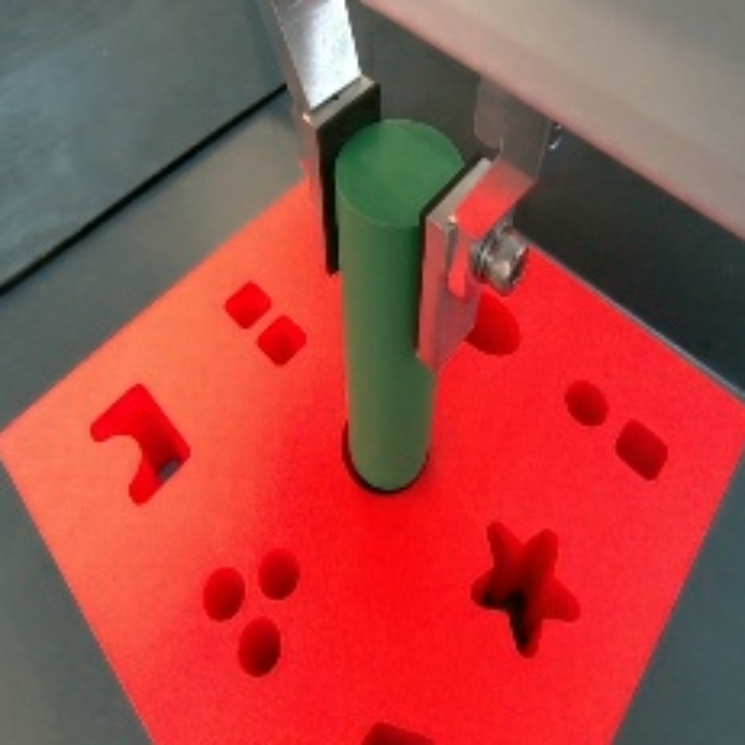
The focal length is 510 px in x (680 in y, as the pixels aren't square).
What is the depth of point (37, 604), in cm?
22.6
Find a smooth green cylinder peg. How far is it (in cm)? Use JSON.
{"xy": [388, 175], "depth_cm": 12.5}
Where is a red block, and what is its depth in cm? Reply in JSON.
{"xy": [272, 620], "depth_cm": 17.3}
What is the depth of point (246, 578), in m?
0.179
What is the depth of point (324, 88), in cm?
12.6
